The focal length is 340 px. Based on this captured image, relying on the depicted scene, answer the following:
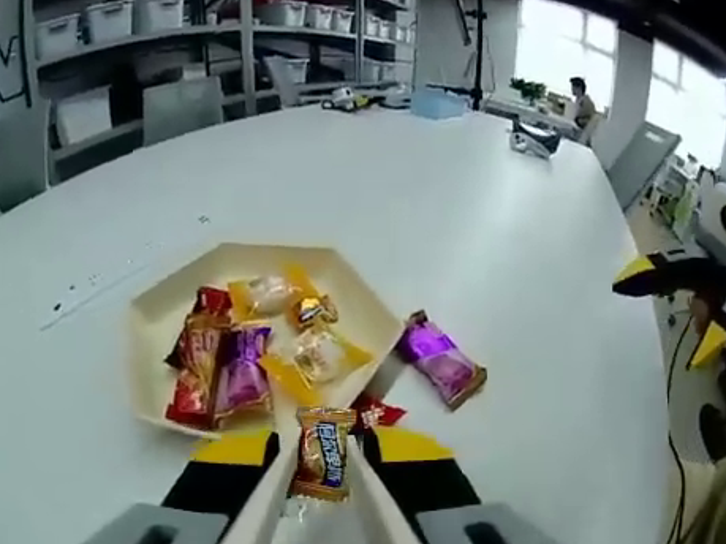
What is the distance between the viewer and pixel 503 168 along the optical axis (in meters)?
0.72

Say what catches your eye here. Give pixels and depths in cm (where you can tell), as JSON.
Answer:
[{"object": "orange wrapped snack", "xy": [325, 451], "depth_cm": 12.2}, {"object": "person", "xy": [584, 106]}, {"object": "red packet", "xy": [377, 413], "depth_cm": 19.6}, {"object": "purple packet", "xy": [440, 359], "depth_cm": 23.6}, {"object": "beige hexagonal tray", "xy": [155, 366], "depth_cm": 21.2}, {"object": "white round table", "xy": [10, 426]}]

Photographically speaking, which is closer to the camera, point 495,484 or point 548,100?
point 495,484

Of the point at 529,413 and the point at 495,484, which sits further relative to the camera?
the point at 529,413

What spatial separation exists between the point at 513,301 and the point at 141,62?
8.945ft

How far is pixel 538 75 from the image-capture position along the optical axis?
3.97 meters

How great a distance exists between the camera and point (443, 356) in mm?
238

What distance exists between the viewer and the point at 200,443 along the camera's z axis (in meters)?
0.18

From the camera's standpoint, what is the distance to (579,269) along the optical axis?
38.9cm

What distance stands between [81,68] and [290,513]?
262.0 cm

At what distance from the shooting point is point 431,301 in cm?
31.6

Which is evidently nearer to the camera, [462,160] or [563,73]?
[462,160]

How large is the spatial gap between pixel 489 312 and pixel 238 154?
61.5 centimetres

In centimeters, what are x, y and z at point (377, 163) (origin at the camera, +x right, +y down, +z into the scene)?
(3.2, -21.4, 63.7)

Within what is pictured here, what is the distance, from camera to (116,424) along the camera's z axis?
17.3cm

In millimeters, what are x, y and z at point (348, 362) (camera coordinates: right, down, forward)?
(-9, 65, 233)

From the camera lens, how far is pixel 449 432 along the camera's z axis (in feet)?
0.68

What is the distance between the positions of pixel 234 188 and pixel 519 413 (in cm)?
50.0
